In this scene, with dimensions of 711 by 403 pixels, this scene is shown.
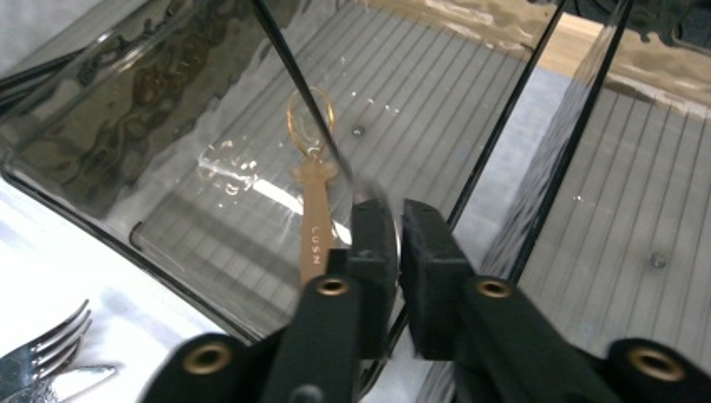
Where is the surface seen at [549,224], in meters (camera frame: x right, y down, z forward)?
(0.105, 0.012, 0.197)

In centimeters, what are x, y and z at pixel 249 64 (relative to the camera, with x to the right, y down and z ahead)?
(-7.2, -9.2, 24.5)

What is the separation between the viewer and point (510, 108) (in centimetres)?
23.4

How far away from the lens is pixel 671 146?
218 millimetres

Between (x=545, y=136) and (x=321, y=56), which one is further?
(x=321, y=56)

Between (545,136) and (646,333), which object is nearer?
(646,333)

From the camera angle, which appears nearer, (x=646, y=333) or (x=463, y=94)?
(x=646, y=333)

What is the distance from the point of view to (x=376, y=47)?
26.3 cm

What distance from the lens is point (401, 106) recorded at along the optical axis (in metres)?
0.237

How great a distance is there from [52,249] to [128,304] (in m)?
0.060

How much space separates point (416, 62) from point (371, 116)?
5.8cm

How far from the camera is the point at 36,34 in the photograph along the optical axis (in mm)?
267

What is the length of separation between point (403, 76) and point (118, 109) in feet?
0.561

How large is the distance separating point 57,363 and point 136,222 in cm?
7.5

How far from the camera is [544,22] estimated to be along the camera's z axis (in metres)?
0.240

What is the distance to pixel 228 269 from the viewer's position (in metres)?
0.191

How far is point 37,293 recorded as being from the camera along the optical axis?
0.189 m
